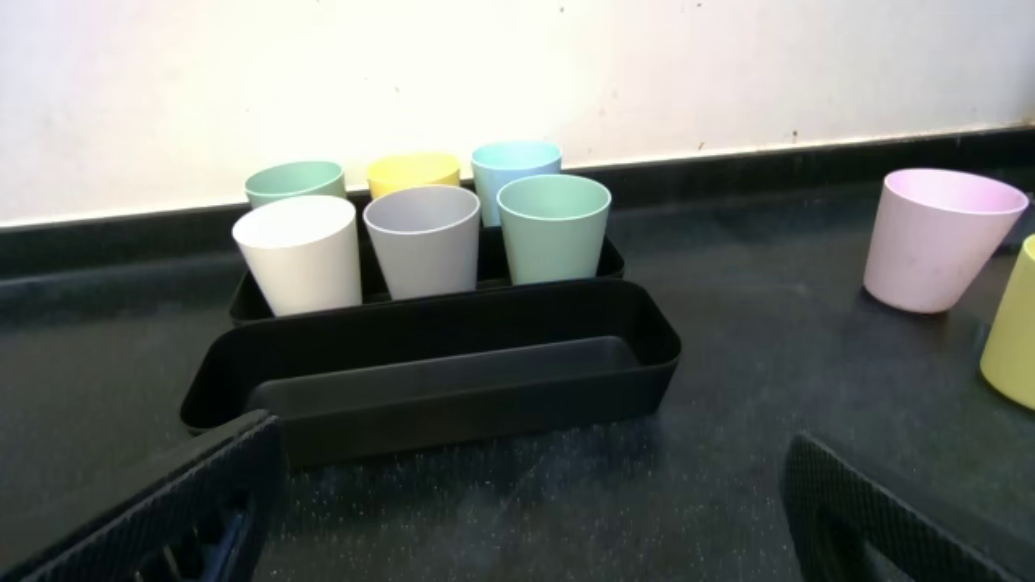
In the real world, how long is the pink cup at (937, 238)? 4.0in
distance from camera to the black tray? 13.2in
Quick one: depth of the pink cup at (937, 238)? 13.1in
